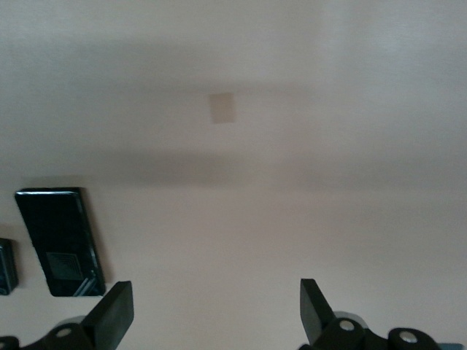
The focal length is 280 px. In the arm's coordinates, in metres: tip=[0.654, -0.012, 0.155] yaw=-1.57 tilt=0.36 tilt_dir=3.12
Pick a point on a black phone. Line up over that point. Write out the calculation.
Black phone: pixel (52, 211)
Going straight down, the gripper lands at: (226, 170)
Offset right in the picture ≈ -0.202 m
Offset up in the picture ≈ -0.044 m
Picture right, in the arm's axes = (cos(yaw), sin(yaw)) = (cos(-1.57), sin(-1.57)) = (0.001, -1.000)
Picture up, in the arm's axes = (-sin(yaw), cos(yaw)) = (1.000, 0.001)
Move = offset right * picture right + offset up * picture up = -0.202 * (0.001, -1.000) + (-0.044) * (1.000, 0.001) = (-0.044, 0.202) m
New position = tip + move = (0.654, -0.012) + (-0.044, 0.202) = (0.610, 0.190) m
Length of the move = sqrt((-0.044)^2 + 0.202^2) = 0.207 m
Lined up before moving (within 0.02 m)? 0.207 >= 0.02, so no
